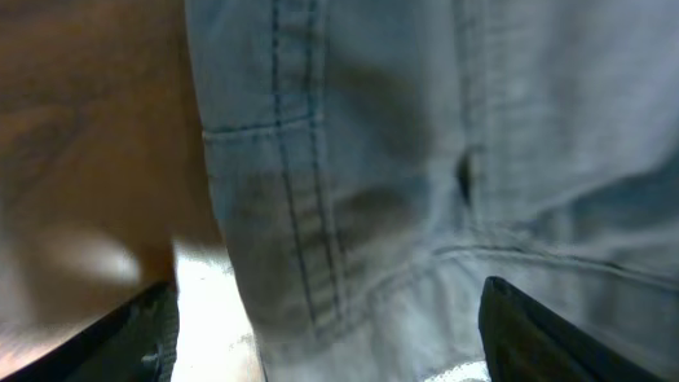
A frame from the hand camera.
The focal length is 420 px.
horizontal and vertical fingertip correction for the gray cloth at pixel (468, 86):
Right 0.038 m, up 0.043 m
